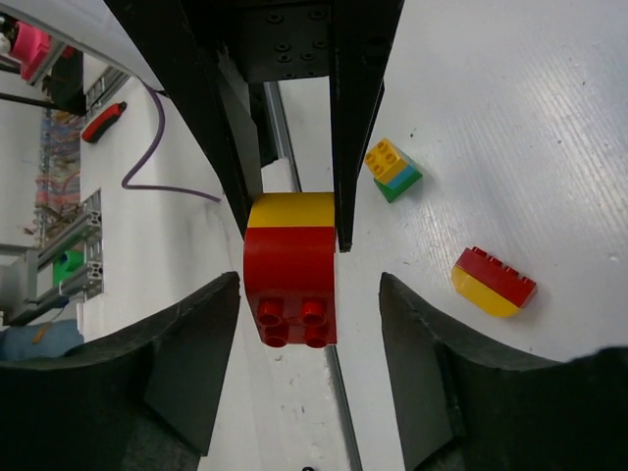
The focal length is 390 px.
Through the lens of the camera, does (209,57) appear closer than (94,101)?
Yes

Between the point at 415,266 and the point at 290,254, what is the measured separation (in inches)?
11.47

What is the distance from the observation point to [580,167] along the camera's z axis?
329mm

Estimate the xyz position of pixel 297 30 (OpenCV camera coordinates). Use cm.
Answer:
(-0.9, -7.3, 13.7)

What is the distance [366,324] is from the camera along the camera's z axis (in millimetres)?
423

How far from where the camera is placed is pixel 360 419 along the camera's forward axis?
16.08 inches

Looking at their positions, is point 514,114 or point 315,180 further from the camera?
point 315,180

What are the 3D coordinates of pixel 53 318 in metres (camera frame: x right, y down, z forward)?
(-0.644, 0.204, 0.915)

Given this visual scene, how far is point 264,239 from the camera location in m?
0.13

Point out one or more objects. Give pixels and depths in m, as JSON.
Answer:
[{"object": "white table", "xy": [549, 147], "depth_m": 0.345}]

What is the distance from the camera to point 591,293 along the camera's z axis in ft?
1.02

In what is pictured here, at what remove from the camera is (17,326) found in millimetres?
935

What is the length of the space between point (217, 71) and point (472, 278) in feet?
0.94

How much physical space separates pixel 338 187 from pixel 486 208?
276 millimetres

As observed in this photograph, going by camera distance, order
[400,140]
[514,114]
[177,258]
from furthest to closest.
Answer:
[177,258]
[400,140]
[514,114]

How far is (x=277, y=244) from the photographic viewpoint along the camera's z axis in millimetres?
133

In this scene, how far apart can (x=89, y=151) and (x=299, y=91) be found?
642mm

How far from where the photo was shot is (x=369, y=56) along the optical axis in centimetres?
11.1
